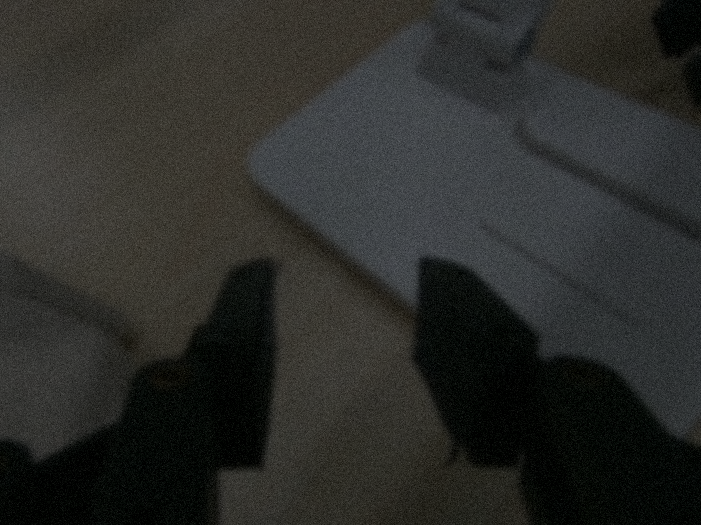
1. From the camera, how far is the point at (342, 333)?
16.7 cm
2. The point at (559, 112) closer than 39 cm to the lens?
yep
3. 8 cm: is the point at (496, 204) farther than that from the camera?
yep
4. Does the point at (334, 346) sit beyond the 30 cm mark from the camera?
nope
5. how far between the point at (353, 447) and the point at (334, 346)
3.4 cm
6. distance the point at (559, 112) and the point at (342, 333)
11.9 cm
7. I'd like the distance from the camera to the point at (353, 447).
14.7 cm
